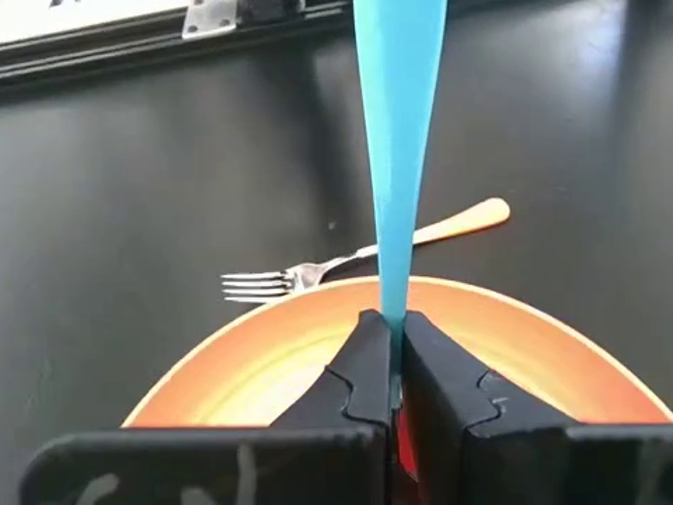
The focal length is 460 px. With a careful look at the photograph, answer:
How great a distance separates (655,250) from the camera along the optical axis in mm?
246

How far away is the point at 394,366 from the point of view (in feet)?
0.291

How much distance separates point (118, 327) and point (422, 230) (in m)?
0.195

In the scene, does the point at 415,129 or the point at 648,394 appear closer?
the point at 415,129

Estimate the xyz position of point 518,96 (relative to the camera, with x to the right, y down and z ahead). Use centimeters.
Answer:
(13.8, -11.9, 34.0)

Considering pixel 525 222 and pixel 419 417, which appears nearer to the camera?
pixel 419 417

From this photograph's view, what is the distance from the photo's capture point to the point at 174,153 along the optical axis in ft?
1.210

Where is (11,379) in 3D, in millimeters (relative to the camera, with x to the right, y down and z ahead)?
(-192, 75, 272)

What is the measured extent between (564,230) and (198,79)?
343mm

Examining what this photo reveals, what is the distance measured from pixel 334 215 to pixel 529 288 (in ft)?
0.423

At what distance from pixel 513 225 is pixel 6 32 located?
59.0cm

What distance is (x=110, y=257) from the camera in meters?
0.315

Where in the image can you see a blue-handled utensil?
(397,126)

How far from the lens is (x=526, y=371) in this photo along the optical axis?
20.2 cm

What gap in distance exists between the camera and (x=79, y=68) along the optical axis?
0.463 metres

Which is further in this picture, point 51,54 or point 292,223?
point 51,54

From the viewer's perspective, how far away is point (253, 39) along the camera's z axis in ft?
1.461

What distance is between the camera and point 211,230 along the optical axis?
12.33 inches
